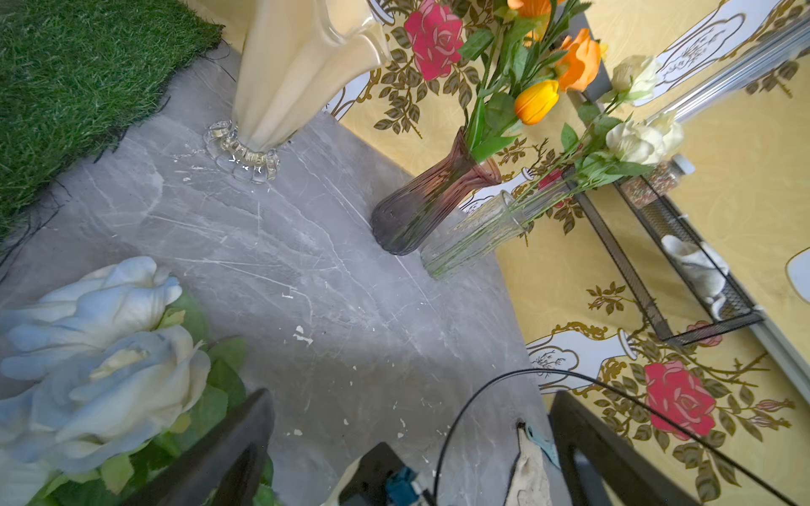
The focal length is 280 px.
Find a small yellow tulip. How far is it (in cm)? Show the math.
Position in the image: (538, 99)
Edge pixels: (527, 89), (549, 110)
Span in the image = sqrt((549 - 527)^2 + (110 - 89)^2) = 30 px
Real span ≈ 3.2 cm
Depth = focal length * real span / span in the image = 280 * 3.2 / 30 = 29.9 cm
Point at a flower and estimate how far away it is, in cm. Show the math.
Position in the image: (679, 397)
Edge pixels: (667, 416), (693, 374)
Span in the image = sqrt((693 - 667)^2 + (416 - 374)^2) = 49 px
Real span ≈ 9.2 cm
Depth = focal length * real span / span in the image = 280 * 9.2 / 49 = 52.6 cm
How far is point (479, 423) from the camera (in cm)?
46.0
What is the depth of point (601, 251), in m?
0.733
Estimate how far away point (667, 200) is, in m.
0.634
